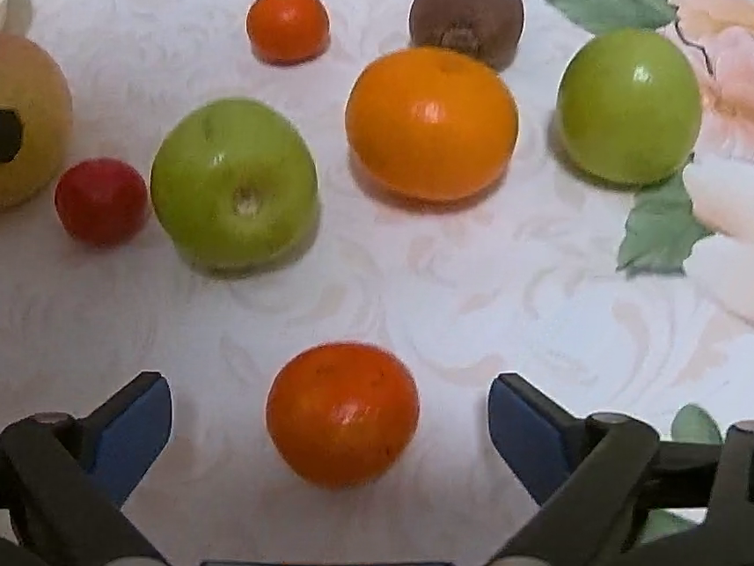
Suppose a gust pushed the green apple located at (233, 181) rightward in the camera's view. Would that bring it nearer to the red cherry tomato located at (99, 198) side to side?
No
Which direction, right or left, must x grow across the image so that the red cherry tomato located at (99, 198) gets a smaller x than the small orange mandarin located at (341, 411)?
Right
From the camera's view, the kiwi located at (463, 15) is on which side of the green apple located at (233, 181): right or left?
Right
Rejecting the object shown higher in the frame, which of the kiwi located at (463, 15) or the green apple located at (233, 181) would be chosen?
The green apple
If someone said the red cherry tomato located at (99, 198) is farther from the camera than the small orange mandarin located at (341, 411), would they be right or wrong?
Right
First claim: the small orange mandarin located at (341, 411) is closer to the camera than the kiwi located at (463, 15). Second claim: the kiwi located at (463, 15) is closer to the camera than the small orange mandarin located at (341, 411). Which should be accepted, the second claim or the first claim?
The first claim
